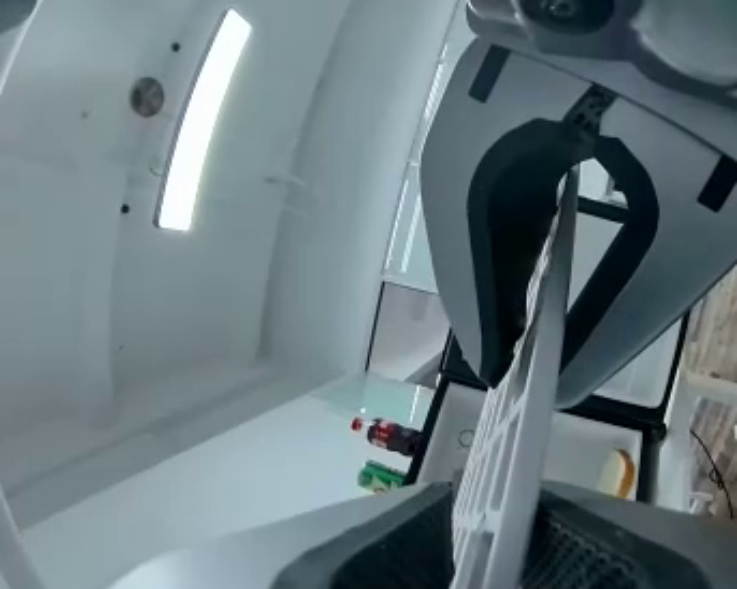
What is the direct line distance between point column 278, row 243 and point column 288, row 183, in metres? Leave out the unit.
0.57
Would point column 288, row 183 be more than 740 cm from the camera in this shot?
No.
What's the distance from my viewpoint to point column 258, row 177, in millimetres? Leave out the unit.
2777
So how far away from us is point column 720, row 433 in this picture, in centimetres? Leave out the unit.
80
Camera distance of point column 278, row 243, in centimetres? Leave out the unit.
321
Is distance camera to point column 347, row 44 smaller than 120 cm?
No.
